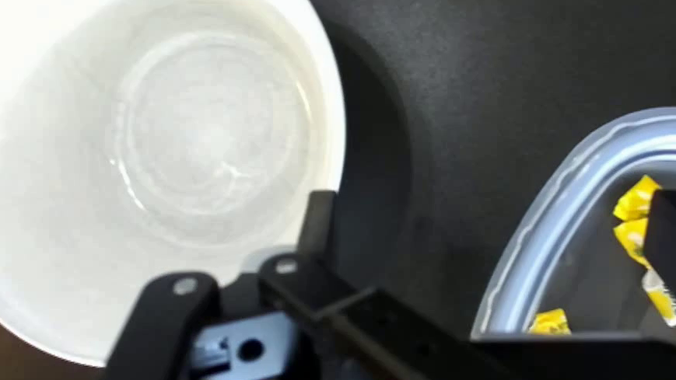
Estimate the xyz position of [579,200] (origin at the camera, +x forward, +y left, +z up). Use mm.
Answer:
(183, -80, -3)

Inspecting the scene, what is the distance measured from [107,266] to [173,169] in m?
0.052

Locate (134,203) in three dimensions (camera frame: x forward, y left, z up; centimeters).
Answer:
(27.2, 9.2, -0.6)

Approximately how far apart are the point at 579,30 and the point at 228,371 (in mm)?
194

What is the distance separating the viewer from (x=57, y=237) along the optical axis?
241mm

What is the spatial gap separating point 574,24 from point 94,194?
0.221 metres

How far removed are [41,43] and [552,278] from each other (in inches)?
8.72

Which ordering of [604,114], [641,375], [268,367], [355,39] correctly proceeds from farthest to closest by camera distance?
[355,39]
[604,114]
[268,367]
[641,375]

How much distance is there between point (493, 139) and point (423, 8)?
2.58 inches

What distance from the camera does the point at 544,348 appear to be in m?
0.094

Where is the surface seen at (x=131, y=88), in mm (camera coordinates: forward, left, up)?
(272, 95, 47)

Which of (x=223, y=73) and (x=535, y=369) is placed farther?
(x=223, y=73)

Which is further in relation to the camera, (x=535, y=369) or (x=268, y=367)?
(x=268, y=367)

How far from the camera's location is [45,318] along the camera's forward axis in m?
0.215

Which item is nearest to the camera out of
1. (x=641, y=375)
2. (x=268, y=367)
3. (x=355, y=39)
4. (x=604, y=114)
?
(x=641, y=375)

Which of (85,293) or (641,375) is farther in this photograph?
(85,293)

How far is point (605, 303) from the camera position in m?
0.224

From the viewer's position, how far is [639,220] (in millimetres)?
210

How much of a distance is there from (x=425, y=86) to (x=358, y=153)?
4.2 centimetres

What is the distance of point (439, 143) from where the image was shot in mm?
245

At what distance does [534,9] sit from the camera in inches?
9.15

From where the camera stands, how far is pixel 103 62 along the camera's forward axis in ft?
0.843

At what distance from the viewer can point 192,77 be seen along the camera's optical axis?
0.266 meters
